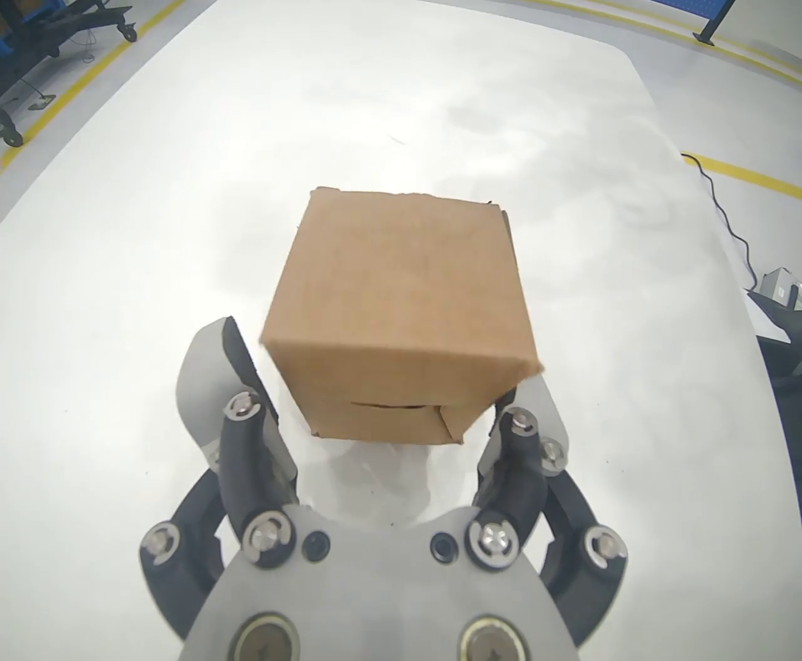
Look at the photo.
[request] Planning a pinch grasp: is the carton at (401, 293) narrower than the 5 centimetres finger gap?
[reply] No
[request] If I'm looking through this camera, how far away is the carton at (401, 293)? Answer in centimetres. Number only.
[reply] 8.6
